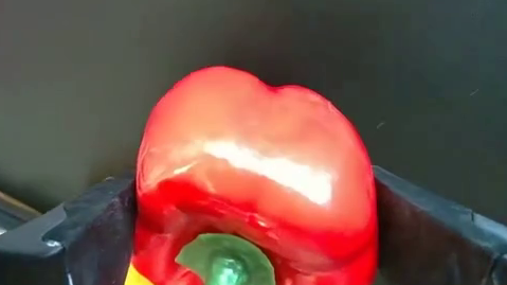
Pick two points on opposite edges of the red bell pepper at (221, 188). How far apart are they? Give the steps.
Actual size ≈ 5.8 cm
Opposite edges: (137, 188), (375, 188)
Size in pixels = 375 − 137 = 238 px
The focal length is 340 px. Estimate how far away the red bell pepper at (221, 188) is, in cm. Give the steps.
Depth = focal length × actual size ÷ size in pixels = 340 × 5.8 ÷ 238 = 8.3 cm
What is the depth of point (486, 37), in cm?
14.9
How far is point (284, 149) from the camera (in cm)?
8.0
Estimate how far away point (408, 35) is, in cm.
15.2
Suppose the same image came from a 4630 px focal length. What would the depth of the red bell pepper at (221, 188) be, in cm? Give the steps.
Depth = focal length × actual size ÷ size in pixels = 4630 × 5.8 ÷ 238 = 112.8 cm
